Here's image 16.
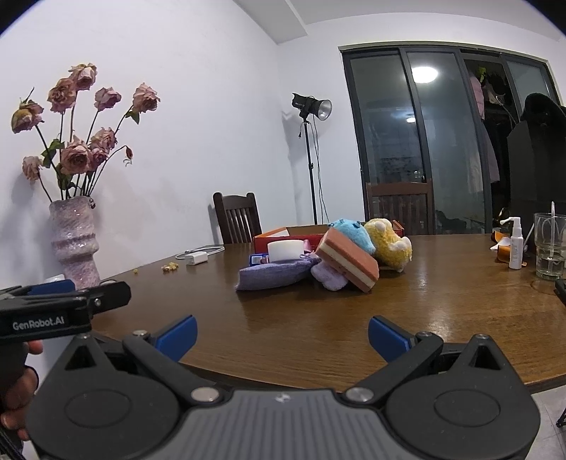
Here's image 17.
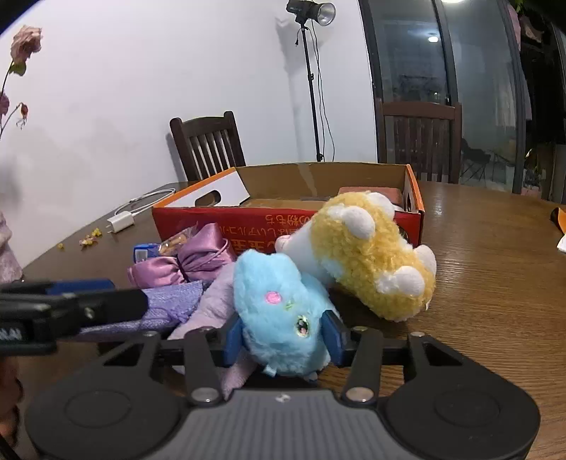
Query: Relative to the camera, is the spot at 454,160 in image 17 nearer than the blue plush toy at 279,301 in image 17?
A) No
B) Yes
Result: A) No
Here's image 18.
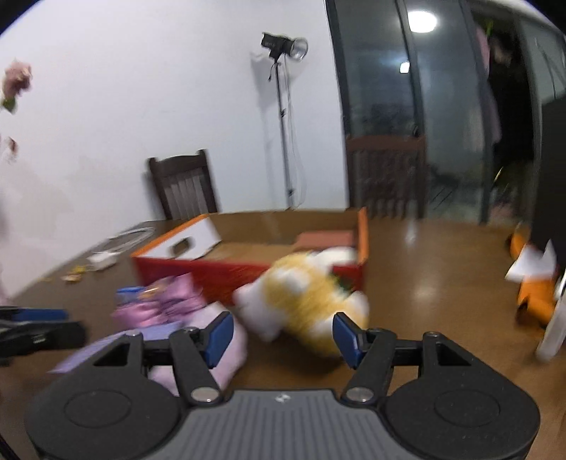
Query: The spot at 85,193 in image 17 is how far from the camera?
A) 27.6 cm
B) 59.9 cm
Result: B) 59.9 cm
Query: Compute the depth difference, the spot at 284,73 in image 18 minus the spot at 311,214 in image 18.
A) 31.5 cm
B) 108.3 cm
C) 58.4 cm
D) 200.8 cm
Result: B) 108.3 cm
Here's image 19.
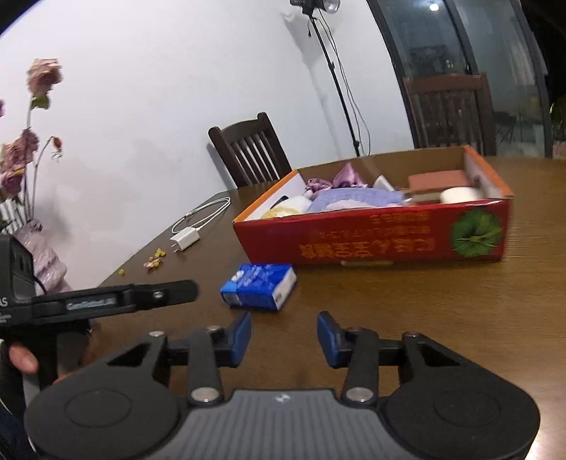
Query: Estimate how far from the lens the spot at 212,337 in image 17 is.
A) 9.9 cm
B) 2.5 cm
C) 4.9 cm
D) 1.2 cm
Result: A) 9.9 cm
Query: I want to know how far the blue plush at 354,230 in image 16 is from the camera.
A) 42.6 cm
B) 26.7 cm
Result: A) 42.6 cm
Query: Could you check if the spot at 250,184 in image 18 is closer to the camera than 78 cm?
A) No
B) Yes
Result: A) No
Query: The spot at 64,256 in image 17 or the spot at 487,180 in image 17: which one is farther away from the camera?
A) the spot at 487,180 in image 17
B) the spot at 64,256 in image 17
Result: A) the spot at 487,180 in image 17
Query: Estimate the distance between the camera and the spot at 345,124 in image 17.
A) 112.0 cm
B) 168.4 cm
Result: B) 168.4 cm
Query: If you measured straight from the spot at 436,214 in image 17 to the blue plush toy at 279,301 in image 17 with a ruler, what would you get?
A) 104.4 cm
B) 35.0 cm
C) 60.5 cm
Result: B) 35.0 cm
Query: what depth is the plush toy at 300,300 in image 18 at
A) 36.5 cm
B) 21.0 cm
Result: B) 21.0 cm
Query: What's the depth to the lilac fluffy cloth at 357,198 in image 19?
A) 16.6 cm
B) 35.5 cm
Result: B) 35.5 cm
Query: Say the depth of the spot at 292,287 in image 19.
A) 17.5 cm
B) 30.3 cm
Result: B) 30.3 cm
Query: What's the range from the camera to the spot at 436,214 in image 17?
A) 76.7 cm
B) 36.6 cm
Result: B) 36.6 cm
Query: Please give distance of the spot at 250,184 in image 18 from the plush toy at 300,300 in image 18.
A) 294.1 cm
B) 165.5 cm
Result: B) 165.5 cm
